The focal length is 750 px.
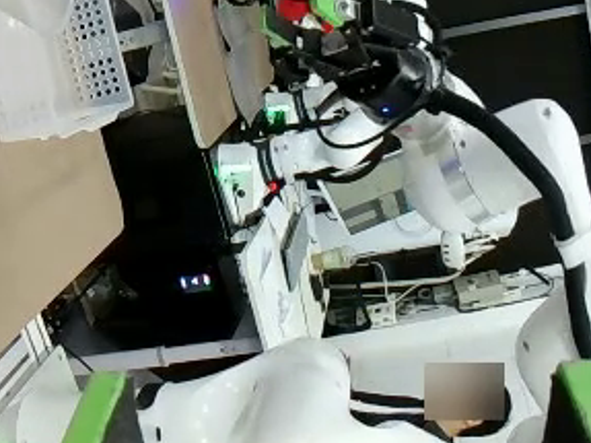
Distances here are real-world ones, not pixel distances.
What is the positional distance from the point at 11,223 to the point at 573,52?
4662 mm

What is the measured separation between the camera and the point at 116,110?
0.823m

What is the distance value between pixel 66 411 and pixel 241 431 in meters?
0.215

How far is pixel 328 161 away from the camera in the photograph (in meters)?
1.940

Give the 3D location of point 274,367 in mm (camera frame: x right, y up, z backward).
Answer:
(-25, -166, -837)

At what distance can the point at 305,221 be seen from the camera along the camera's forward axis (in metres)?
2.675

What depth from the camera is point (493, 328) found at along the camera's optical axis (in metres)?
4.468

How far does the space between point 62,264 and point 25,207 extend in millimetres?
88

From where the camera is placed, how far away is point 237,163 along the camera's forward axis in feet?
6.397

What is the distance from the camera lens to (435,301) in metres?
4.893

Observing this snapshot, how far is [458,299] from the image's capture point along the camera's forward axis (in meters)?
4.820

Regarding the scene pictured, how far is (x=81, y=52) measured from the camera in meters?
0.861

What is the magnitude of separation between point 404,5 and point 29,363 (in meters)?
0.629

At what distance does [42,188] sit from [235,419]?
333mm

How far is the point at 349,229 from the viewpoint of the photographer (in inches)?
116.49

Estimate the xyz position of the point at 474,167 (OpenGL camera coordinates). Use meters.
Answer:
(0.176, 0.052, -0.716)

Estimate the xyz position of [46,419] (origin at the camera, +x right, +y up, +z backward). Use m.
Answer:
(-0.298, -0.237, -0.837)
